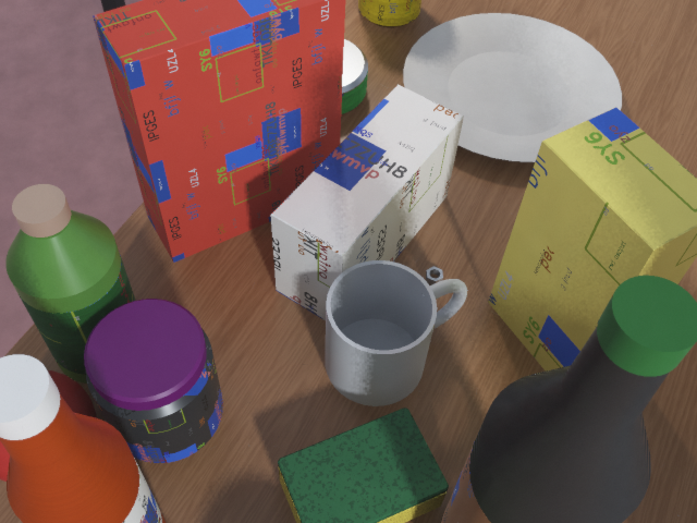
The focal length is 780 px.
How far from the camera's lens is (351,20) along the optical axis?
2.685 ft

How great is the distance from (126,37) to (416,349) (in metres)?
0.268

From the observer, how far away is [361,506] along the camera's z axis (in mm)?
484

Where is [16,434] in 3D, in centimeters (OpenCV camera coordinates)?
(-13.2, 6.9, 31.1)

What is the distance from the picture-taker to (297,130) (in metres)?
0.590

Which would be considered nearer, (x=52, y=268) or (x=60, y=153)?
(x=52, y=268)

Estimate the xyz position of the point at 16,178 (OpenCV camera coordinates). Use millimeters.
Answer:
(-739, -186, 1735)

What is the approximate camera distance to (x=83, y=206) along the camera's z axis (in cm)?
169.5

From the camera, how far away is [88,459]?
0.357 meters

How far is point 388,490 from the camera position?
49.0 centimetres

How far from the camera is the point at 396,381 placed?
0.536m

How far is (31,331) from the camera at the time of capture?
0.588 m

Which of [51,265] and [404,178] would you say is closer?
[51,265]

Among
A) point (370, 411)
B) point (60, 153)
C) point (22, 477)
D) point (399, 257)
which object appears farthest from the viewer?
point (60, 153)

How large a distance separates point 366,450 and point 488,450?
17.1cm

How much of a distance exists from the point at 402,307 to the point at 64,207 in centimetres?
24.8

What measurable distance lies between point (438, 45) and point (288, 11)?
312mm
